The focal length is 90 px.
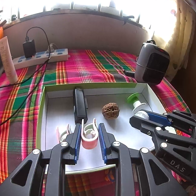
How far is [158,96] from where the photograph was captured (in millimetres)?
250

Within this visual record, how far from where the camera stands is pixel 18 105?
0.486 feet

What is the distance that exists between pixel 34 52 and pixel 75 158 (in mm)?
374

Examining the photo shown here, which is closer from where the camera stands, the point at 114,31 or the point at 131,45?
the point at 114,31

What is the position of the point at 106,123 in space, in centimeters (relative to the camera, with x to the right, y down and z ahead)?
(1.5, 4.6, 16.1)

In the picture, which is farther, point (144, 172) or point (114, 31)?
point (114, 31)

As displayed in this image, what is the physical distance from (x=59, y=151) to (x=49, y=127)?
8.7 centimetres

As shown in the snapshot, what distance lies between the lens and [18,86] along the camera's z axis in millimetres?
184

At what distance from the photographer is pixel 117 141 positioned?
0.079m

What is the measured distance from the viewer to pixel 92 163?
0.364 ft

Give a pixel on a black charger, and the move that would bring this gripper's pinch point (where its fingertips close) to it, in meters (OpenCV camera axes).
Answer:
(29, 48), offset (-0.228, -0.226, 0.104)

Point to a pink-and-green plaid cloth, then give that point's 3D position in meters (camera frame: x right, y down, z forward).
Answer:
[14, 105], at (-0.185, 0.015, 0.144)

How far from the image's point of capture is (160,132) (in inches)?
3.22

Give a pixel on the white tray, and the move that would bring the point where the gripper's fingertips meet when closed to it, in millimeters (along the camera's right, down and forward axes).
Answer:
[152,96], offset (147, -45, 74)

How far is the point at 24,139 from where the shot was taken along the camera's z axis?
110mm

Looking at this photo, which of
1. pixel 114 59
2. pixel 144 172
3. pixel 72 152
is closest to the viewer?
pixel 144 172

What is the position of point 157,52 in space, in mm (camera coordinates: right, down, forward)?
(165, -125, 196)

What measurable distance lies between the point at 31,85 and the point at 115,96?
214 mm

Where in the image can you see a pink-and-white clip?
[89, 137]

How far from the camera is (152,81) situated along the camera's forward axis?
10.28 inches

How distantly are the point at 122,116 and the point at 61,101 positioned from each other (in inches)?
4.92
